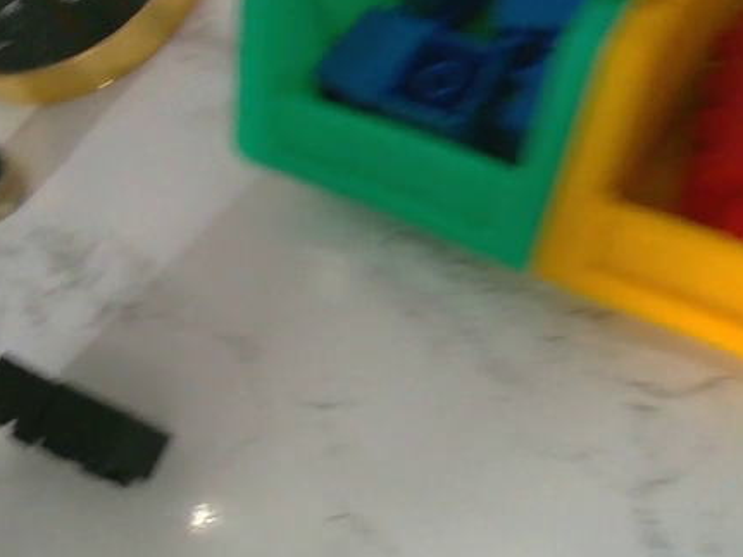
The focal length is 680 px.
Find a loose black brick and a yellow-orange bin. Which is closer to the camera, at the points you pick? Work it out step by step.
Loose black brick: pixel (73, 425), depth ≈ 22.8 cm
Yellow-orange bin: pixel (633, 266), depth ≈ 18.9 cm
Compare the depths: 18.9 < 22.8
Answer: yellow-orange bin
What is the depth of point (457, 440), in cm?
22.4
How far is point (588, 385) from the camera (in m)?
0.219
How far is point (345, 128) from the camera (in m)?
0.228
